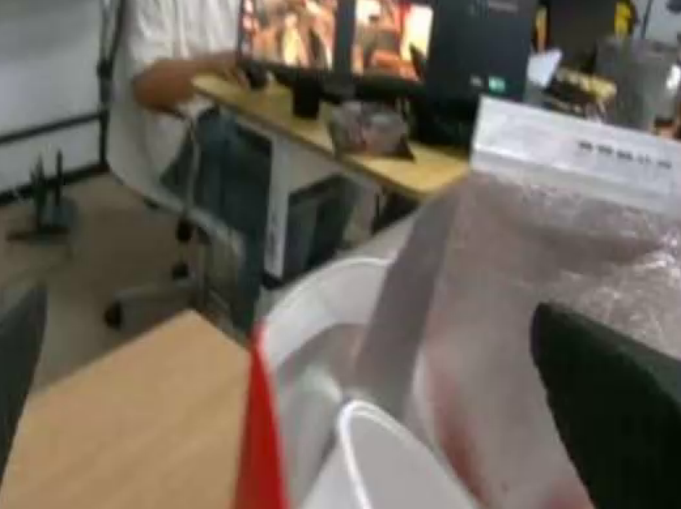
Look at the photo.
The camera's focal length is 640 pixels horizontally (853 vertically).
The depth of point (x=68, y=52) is 3.04 m.
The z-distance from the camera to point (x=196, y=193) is 1.98 m.
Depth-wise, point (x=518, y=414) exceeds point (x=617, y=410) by 0.30 m.
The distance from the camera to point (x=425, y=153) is 1.47 m.
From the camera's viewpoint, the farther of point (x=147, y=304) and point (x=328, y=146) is point (x=147, y=304).
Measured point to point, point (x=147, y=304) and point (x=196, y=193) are 0.67 m apart.
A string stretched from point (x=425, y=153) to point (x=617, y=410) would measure 1.38 m.
